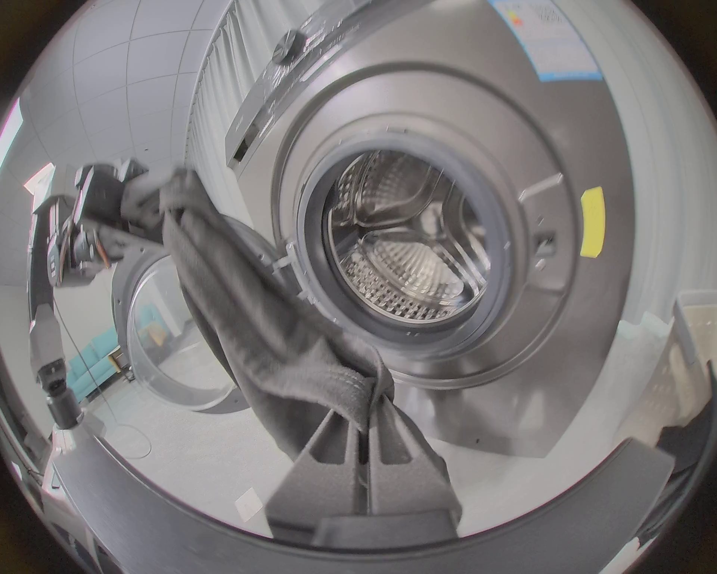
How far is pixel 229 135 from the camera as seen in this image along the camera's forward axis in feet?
1.012

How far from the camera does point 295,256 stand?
0.369 m

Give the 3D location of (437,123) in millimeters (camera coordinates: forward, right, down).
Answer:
(142, 74, -154)

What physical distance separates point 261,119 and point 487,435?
2.310 ft

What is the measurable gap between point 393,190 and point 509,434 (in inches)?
24.25

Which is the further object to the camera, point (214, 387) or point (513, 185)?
point (214, 387)

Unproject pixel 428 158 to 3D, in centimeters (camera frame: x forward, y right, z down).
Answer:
(16.1, 6.7, -12.4)

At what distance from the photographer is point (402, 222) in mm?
508

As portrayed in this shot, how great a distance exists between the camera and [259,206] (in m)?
0.356

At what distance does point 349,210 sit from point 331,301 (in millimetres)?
335

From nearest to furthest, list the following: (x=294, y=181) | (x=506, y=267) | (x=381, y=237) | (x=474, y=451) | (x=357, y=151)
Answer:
(x=506, y=267), (x=357, y=151), (x=294, y=181), (x=474, y=451), (x=381, y=237)

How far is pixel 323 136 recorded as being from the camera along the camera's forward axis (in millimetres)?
215

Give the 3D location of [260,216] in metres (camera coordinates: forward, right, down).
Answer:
(0.371, -0.209, -0.147)

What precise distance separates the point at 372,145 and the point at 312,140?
0.329 ft

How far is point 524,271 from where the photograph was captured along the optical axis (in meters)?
0.155

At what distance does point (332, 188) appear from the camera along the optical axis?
296 millimetres

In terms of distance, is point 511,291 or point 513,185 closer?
point 513,185

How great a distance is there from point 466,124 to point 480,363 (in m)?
0.281

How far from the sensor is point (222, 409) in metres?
0.343

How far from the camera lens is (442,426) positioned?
0.342 metres

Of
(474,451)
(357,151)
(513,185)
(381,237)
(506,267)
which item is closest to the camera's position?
(513,185)

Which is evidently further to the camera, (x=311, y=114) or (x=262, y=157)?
(x=262, y=157)

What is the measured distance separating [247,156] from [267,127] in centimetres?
9.5
